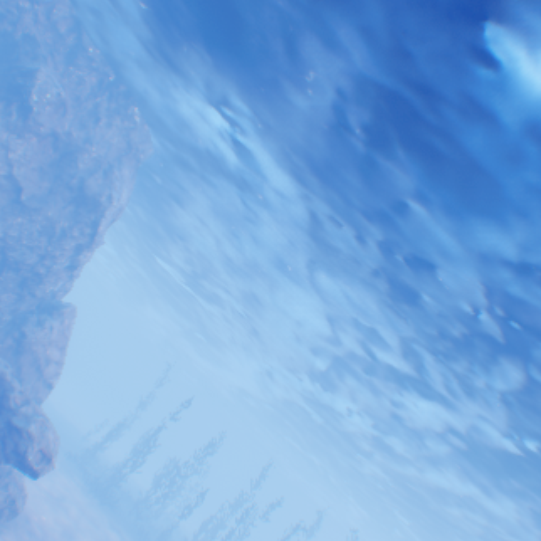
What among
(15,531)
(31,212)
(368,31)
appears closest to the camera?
(368,31)

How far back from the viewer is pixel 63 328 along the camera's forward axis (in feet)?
63.1

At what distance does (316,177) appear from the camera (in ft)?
49.0

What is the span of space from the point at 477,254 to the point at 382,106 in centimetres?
405

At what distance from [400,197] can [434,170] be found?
60.6 inches

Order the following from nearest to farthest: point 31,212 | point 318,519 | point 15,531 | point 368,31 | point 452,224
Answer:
point 368,31 → point 452,224 → point 15,531 → point 31,212 → point 318,519

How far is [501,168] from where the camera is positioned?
33.6 ft

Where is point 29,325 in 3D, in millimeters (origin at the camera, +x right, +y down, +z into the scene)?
(-8362, 1897, 18114)

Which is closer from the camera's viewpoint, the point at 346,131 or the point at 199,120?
the point at 346,131

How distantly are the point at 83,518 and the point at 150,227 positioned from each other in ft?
53.6

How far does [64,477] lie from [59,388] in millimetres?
33908

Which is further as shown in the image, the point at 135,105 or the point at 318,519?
the point at 318,519

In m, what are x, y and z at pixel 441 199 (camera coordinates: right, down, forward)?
(3.70, -1.55, 12.01)

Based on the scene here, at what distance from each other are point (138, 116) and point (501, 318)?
14568 mm

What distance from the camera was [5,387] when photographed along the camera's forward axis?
15.0 m

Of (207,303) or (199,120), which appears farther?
(207,303)

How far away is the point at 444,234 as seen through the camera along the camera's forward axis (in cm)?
1281

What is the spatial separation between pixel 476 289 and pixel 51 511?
17.5m

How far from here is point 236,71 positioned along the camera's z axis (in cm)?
1400

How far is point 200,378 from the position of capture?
236 ft

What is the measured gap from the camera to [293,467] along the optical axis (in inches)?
2700

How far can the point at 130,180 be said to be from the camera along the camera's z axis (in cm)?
2092

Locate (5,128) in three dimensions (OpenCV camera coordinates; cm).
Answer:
(-837, -447, 1657)
